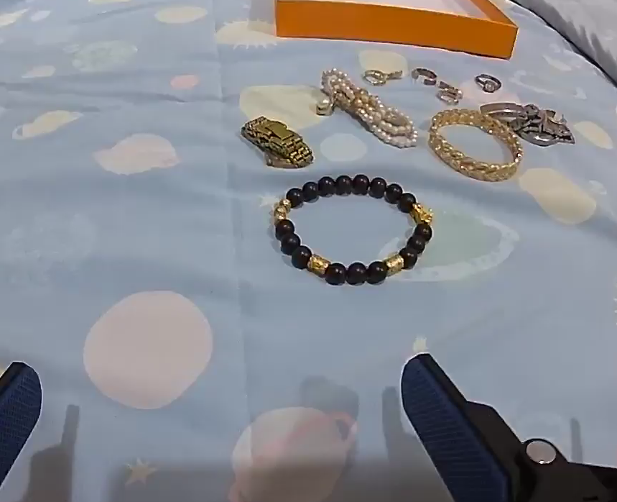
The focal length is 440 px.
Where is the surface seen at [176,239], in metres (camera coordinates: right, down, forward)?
(-0.055, -0.005, 0.179)

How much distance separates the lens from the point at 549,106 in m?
0.285

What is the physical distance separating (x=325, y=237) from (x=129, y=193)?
0.306ft

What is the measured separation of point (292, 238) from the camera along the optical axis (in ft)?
0.588

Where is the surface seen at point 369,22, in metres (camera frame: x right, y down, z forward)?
(0.054, -0.174, 0.309)

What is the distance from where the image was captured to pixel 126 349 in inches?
5.67

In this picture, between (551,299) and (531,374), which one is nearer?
(531,374)

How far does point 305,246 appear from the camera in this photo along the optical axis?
18.3 centimetres

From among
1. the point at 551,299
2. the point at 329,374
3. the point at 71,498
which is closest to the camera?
the point at 71,498

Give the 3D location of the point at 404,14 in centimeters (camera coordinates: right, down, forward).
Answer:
(8.2, -18.0, 30.5)

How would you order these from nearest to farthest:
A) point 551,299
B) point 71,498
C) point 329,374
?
point 71,498
point 329,374
point 551,299

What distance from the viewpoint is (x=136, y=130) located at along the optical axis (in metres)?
0.227

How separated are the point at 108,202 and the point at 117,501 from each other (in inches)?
5.25

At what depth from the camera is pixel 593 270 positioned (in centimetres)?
18.6

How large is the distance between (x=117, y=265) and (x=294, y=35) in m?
0.236

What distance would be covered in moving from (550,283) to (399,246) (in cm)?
7.5

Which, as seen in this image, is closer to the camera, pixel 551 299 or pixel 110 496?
pixel 110 496

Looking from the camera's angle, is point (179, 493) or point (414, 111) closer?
point (179, 493)

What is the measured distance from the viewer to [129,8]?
1.156 ft

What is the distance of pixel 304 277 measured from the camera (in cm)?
17.2

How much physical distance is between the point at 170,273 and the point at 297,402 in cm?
7.1

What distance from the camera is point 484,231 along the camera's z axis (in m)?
0.196

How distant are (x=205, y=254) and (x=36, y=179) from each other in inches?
4.22
